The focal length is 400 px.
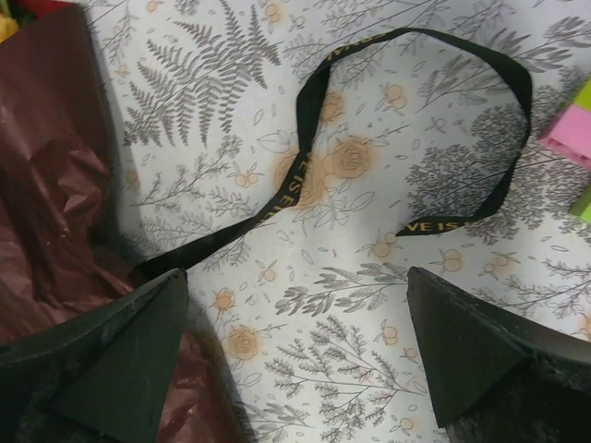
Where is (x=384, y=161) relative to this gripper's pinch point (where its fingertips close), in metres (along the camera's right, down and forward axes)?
(0.060, -0.061, 0.124)

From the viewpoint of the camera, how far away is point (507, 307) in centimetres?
25.6

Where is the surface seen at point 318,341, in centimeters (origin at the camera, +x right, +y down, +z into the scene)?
(1.7, 9.2, 30.4)

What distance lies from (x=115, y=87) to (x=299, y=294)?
0.773 feet

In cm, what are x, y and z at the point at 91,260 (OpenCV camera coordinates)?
(-16.5, 3.2, 32.3)

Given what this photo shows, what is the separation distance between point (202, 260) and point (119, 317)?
23.9 centimetres

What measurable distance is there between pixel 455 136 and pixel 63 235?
303mm

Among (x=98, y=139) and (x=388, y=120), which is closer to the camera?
(x=388, y=120)

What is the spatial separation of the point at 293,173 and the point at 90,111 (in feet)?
0.565

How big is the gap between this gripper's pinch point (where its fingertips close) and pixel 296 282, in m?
0.158

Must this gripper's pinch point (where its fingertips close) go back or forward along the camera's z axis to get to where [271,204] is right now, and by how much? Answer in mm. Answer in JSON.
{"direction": "forward", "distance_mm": 147}

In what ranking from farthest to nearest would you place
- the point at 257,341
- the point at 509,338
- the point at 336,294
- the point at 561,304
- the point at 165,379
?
1. the point at 257,341
2. the point at 336,294
3. the point at 561,304
4. the point at 165,379
5. the point at 509,338

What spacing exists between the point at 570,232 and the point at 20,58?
1.297 ft

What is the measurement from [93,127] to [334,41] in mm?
195

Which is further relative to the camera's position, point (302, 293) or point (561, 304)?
point (302, 293)

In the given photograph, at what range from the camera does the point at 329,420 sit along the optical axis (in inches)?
12.10

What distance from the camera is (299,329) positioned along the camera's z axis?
30.8 centimetres

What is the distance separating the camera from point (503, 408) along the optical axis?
78 millimetres

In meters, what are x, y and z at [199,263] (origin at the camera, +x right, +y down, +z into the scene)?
(-0.079, 0.035, 0.333)

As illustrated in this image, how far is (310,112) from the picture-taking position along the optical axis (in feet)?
0.934

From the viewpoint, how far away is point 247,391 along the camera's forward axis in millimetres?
330

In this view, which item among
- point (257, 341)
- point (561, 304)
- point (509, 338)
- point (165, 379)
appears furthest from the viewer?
point (257, 341)

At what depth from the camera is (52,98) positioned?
0.301 m

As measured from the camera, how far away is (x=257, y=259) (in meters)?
0.314

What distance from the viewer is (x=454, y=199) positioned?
0.260 metres

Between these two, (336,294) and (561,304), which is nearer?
(561,304)

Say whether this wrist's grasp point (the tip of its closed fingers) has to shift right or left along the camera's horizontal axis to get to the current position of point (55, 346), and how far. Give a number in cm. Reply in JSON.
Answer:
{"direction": "left", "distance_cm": 4.6}
